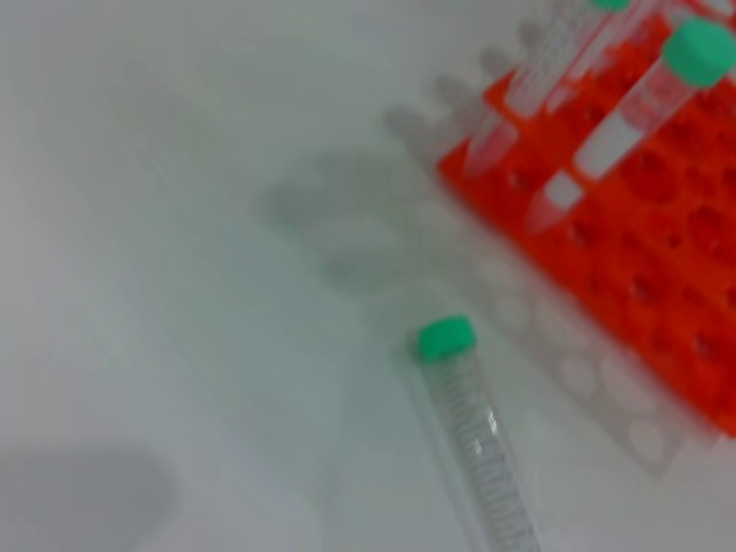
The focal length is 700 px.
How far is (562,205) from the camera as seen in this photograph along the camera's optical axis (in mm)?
277

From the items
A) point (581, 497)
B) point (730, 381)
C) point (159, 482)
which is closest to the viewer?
point (159, 482)

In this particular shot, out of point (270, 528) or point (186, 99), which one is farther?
point (186, 99)

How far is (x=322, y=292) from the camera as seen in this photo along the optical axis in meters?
0.264

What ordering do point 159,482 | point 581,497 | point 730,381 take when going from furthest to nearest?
point 730,381
point 581,497
point 159,482

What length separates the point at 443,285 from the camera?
11.15 inches

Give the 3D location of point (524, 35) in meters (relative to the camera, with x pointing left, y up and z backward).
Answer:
(-0.088, 0.131, -0.378)

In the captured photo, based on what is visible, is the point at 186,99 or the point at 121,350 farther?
the point at 186,99

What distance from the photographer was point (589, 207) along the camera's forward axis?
30.9 cm

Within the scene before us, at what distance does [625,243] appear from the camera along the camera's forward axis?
0.306 metres

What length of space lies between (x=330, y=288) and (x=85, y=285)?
0.086 meters

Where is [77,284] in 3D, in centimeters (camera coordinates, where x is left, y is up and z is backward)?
(9.4, -0.2, -23.5)

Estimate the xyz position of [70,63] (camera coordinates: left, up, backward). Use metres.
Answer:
(0.113, 0.084, -0.276)

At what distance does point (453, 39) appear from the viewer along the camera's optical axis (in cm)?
35.7

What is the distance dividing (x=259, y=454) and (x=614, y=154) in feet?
0.527

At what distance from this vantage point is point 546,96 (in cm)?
26.3

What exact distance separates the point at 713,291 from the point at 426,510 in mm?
127

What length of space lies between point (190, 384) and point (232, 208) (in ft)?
0.237

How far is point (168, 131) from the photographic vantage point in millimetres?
276

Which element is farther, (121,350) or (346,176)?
(346,176)

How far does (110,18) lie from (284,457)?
19.4cm

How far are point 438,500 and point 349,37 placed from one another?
0.704 ft

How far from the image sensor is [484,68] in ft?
1.164
